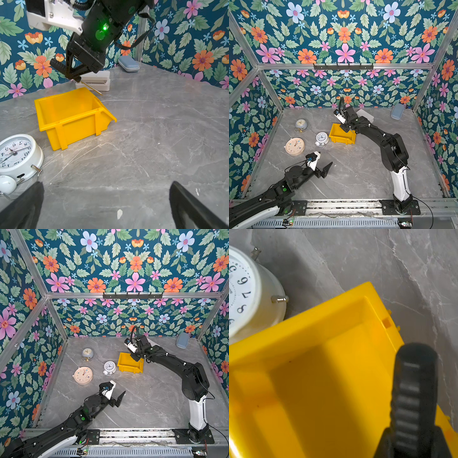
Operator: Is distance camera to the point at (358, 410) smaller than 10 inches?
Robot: Yes
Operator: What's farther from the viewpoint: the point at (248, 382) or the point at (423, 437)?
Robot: The point at (248, 382)
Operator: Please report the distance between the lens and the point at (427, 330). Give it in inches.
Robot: About 9.2 inches
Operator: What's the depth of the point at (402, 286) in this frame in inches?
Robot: About 9.6 inches
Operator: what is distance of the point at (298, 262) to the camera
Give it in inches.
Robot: About 9.9 inches
